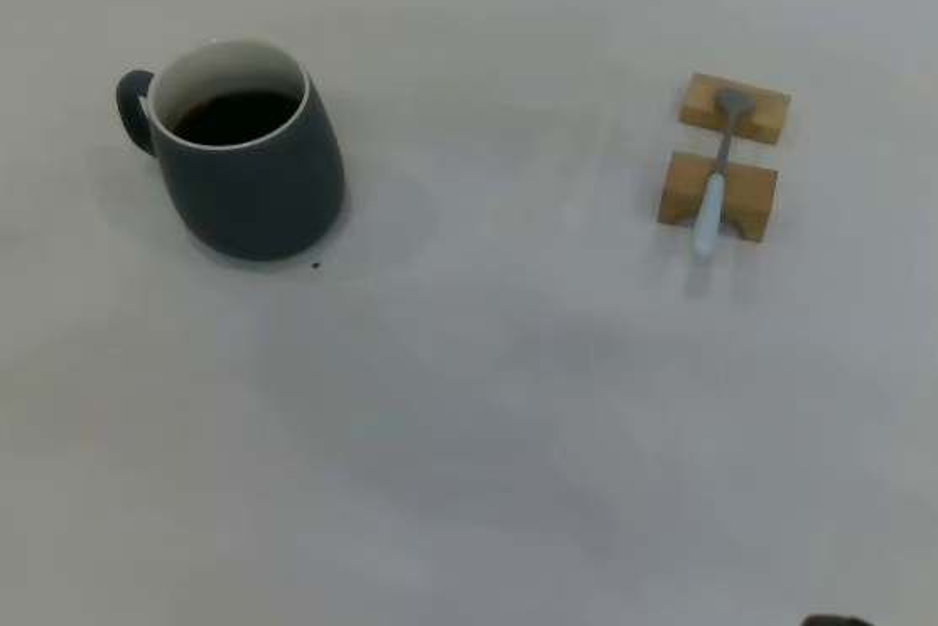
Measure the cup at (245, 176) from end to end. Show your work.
Real size ≈ 11.1 cm
Endpoints: (199, 49), (275, 258)
Apparent size = sqrt((275 - 199)^2 + (258 - 49)^2) = 222 px
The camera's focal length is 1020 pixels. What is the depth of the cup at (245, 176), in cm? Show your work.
Depth = focal length * real size / apparent size = 1020 * 11.1 / 222 = 51.0 cm
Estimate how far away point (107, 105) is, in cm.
60.6
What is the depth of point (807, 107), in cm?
62.3
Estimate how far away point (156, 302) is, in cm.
54.5
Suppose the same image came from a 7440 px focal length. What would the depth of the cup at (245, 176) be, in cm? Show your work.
Depth = focal length * real size / apparent size = 7440 * 11.1 / 222 = 372.0 cm
